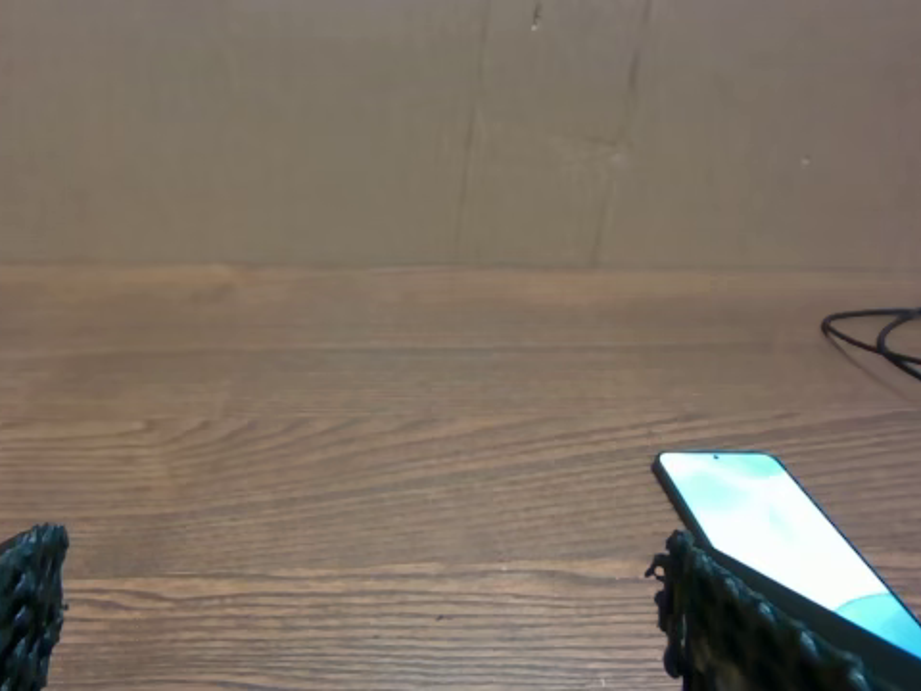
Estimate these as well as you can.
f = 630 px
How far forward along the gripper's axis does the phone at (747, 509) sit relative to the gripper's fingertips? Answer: 19.7 centimetres along the approach axis.
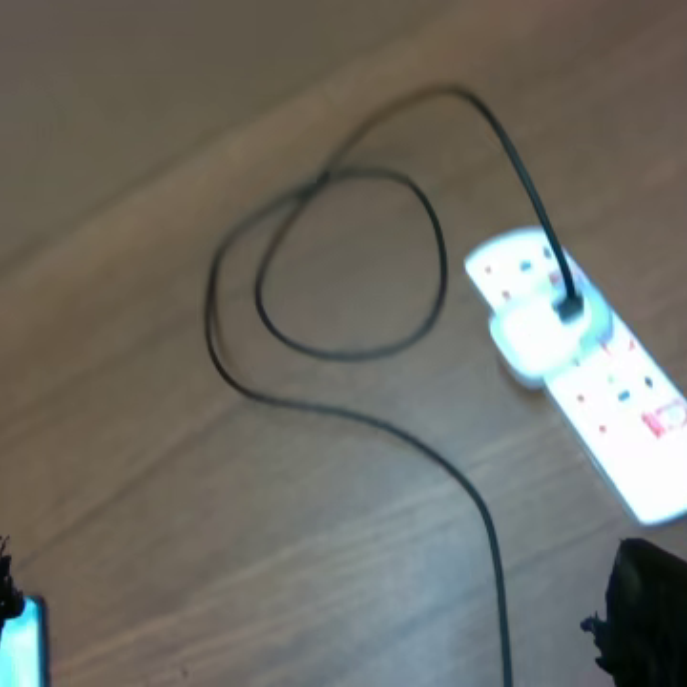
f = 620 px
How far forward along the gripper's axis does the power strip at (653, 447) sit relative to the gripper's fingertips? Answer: 23.6 centimetres along the approach axis.
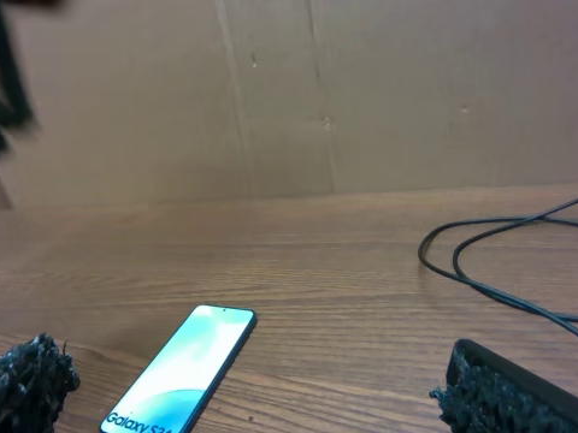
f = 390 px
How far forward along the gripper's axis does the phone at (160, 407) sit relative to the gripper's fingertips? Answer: 15.4 centimetres along the approach axis.
